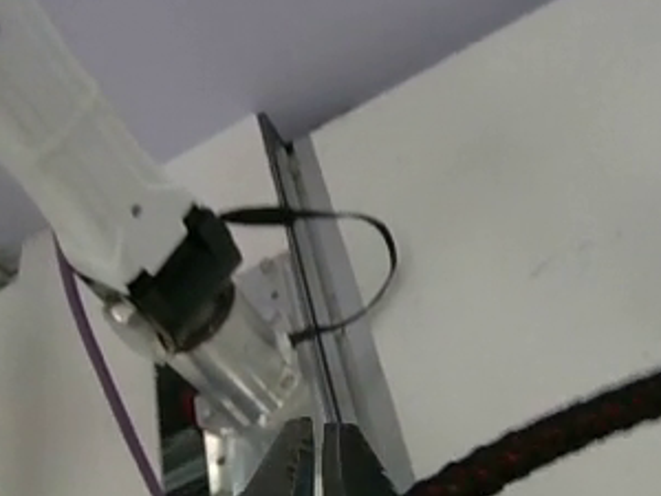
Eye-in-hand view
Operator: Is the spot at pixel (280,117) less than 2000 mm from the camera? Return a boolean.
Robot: True
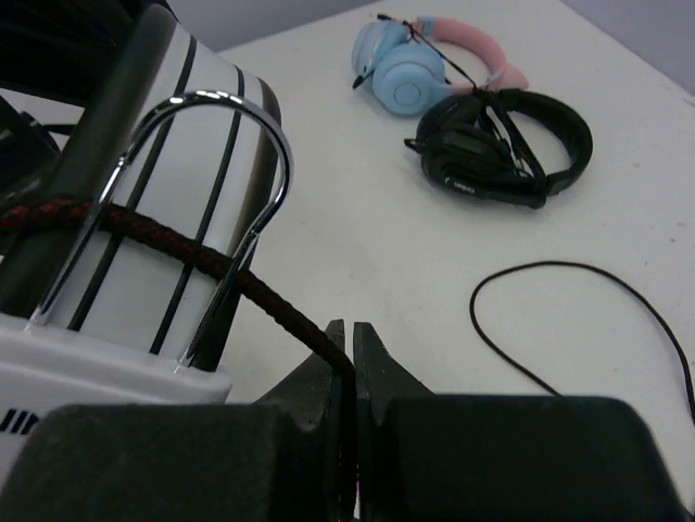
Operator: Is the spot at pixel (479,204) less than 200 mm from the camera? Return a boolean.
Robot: False
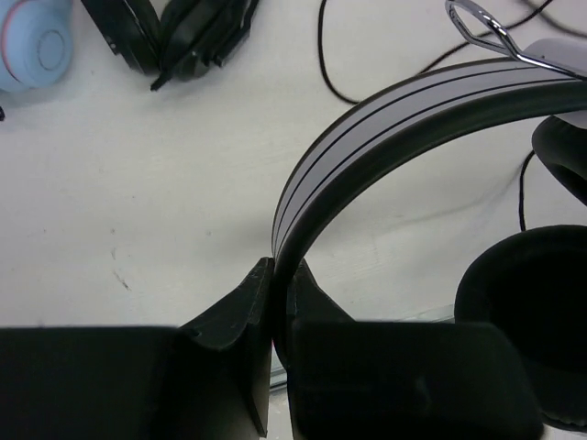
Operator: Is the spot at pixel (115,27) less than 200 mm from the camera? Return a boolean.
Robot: False
